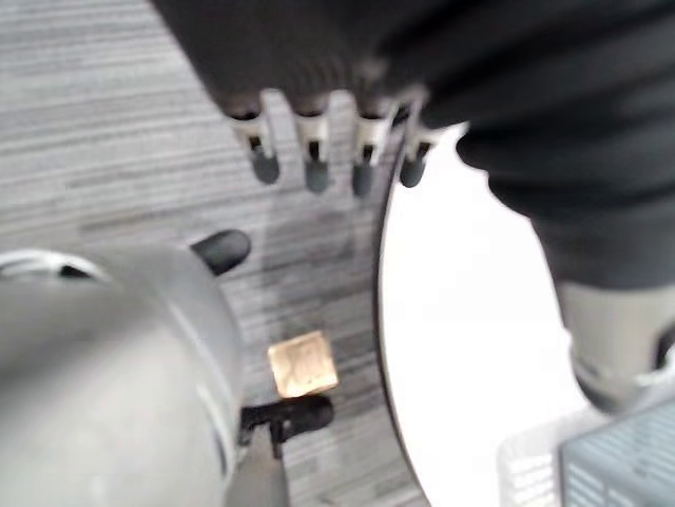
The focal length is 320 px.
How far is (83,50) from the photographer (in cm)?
57.8

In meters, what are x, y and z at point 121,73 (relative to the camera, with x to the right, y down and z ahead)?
(-0.417, -0.353, 0.593)

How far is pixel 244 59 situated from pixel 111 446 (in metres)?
0.128

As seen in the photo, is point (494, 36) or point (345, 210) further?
point (345, 210)

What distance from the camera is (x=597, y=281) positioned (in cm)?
7.9

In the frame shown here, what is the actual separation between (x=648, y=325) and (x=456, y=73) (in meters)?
0.097

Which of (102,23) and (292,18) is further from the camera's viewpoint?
(102,23)

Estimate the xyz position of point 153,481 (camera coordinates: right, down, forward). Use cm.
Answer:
(-7.2, 8.1, 12.0)

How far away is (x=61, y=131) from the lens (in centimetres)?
57.3

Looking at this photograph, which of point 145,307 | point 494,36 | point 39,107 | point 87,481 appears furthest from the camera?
point 39,107

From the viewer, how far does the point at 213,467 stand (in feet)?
0.501

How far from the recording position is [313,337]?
0.637 meters

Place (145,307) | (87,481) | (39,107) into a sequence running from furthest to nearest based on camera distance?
(39,107) → (145,307) → (87,481)

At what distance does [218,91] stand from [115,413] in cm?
11.6

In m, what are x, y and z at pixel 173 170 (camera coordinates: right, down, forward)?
(-0.330, -0.177, 0.610)

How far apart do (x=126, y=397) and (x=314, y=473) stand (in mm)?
670

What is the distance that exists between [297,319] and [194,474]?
1.701 feet

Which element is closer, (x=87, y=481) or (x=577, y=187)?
(x=577, y=187)

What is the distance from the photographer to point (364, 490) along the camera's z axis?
704 millimetres

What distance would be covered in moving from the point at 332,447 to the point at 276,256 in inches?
16.55

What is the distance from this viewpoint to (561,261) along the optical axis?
8.1 cm

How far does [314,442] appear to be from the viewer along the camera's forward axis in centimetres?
66.6

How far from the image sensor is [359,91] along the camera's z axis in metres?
0.078
